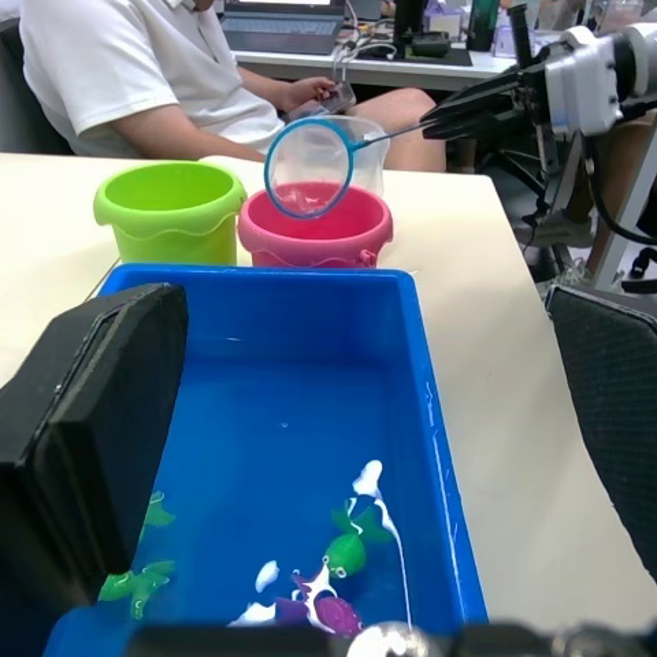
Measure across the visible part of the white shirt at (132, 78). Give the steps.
Physical size ≈ 34.2 cm
Edges: (26, 78), (241, 78)
Size in the image = 241 − 26 = 215 px
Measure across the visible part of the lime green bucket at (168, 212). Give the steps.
Physical size ≈ 10.3 cm
Edges: (94, 210), (235, 214)
Size in the image = √((235 − 94)² + (214 − 210)²) = 141 px
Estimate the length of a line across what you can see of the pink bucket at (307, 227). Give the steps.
Physical size ≈ 10.6 cm
Edges: (238, 227), (392, 227)
Size in the image = 392 − 238 = 154 px
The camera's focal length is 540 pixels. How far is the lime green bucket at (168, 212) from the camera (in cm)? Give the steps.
Depth = focal length × physical size ÷ size in the image = 540 × 10.3 ÷ 141 = 39.4 cm
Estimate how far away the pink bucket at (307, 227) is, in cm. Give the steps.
Depth = focal length × physical size ÷ size in the image = 540 × 10.6 ÷ 154 = 37.2 cm
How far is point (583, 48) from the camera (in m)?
0.31
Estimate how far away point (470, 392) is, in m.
0.36
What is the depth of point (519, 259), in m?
0.51
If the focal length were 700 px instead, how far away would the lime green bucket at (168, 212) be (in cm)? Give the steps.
Depth = focal length × physical size ÷ size in the image = 700 × 10.3 ÷ 141 = 51.1 cm
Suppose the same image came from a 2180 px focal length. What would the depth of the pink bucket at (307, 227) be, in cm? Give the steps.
Depth = focal length × physical size ÷ size in the image = 2180 × 10.6 ÷ 154 = 150.1 cm
